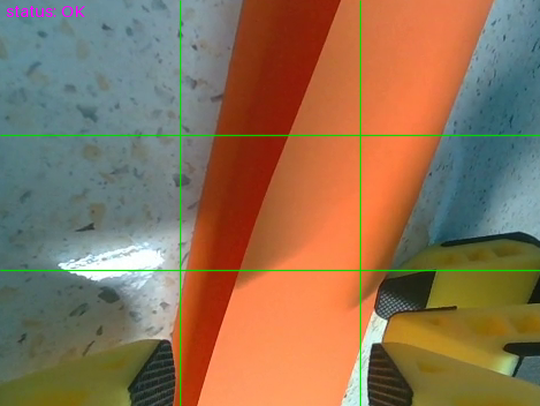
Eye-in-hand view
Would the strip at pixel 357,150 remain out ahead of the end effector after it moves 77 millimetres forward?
No
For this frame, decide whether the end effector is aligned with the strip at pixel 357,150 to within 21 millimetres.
No
